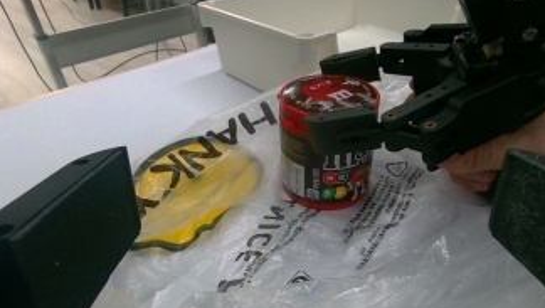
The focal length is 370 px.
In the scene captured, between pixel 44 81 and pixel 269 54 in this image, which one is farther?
pixel 44 81

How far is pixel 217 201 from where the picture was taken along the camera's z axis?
0.853 ft

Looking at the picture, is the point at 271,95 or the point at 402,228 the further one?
the point at 271,95

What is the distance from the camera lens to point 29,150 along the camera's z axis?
34.1 centimetres

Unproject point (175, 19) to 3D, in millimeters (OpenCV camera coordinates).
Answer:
(-488, -681, 1901)

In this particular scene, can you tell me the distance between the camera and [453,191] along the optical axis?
0.835 ft

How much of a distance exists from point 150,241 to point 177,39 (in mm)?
2637

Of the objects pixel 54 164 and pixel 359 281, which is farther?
pixel 54 164

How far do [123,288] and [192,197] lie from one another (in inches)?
3.03

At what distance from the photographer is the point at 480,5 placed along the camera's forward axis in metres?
0.171

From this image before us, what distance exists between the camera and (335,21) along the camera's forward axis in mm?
567

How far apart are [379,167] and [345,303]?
130mm

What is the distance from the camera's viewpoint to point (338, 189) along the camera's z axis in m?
0.241

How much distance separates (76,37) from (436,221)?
1.759 metres

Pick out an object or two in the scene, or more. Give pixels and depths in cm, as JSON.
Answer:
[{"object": "candy can", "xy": [327, 179], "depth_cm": 23.5}, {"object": "plastic bag", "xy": [337, 276], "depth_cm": 19.7}]

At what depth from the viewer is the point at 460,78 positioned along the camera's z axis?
0.632 feet

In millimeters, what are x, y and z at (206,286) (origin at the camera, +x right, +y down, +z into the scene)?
(-37, 74, 201)

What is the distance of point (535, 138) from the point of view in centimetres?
19.1
